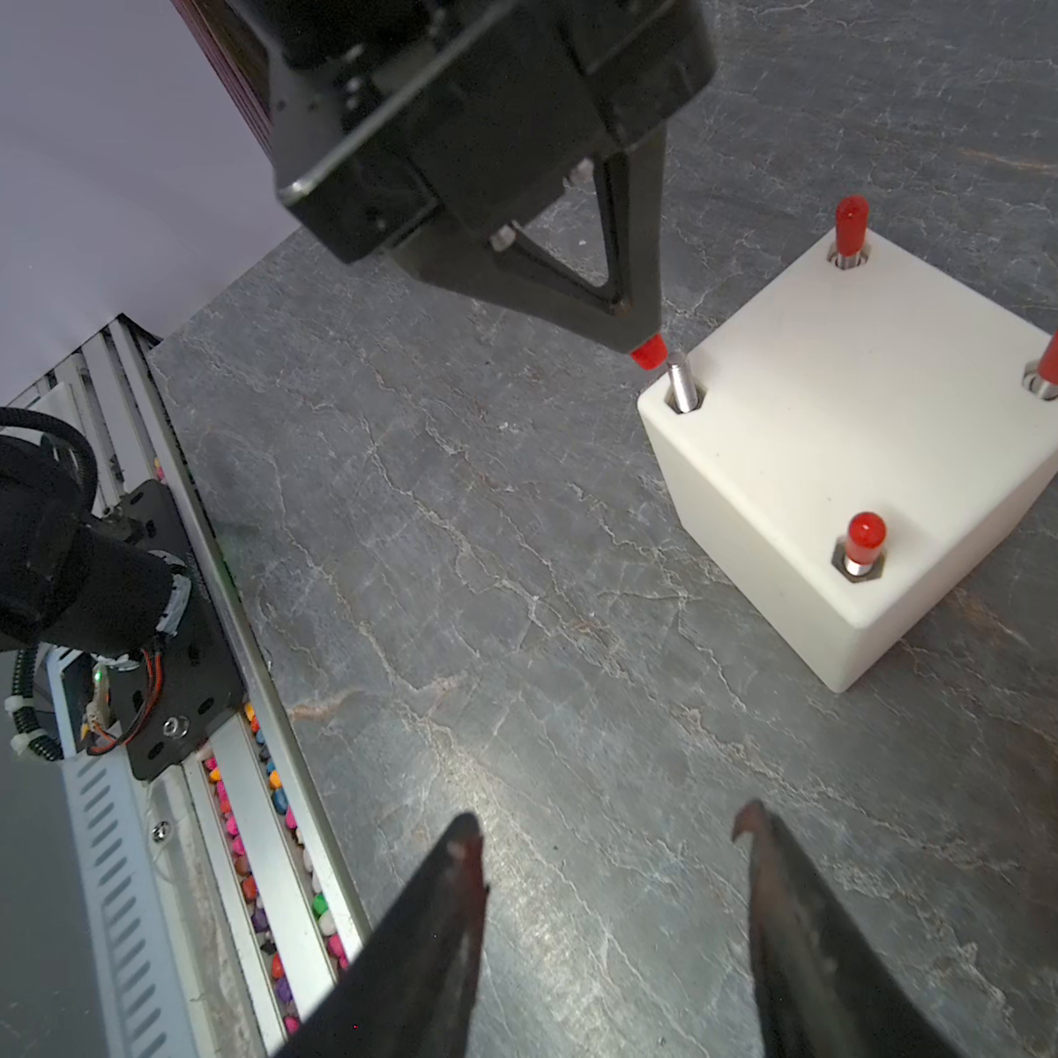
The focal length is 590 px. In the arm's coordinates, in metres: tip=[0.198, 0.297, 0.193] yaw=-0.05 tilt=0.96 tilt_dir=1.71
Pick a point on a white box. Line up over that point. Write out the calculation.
White box: at (866, 406)
Going straight down, the gripper lands at: (724, 848)
Offset right in the picture ≈ 0.066 m
Offset up in the picture ≈ 0.120 m
Picture right, in the arm's axes = (cos(yaw), sin(yaw)) = (cos(-0.05), sin(-0.05)) = (0.999, -0.050)
Picture up, in the arm's axes = (-sin(yaw), cos(yaw)) = (0.050, 0.999)
Move = offset right × picture right + offset up × picture up = 0.066 × (0.999, -0.050) + 0.120 × (0.050, 0.999) = (0.072, 0.117) m
Goal = tip + move = (0.198, 0.297) + (0.072, 0.117) = (0.270, 0.414) m
Distance to move = √(0.072² + 0.117²) = 0.137 m
Lined up before the move (within 0.02 m)? 0.137 ≥ 0.02, so no
